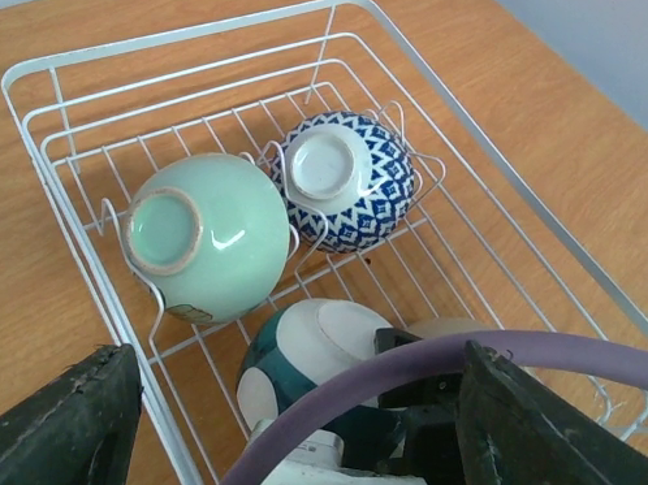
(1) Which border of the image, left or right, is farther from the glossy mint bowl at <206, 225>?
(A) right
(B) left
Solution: (A) right
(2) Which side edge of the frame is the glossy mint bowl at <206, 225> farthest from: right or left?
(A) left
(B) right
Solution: (B) right
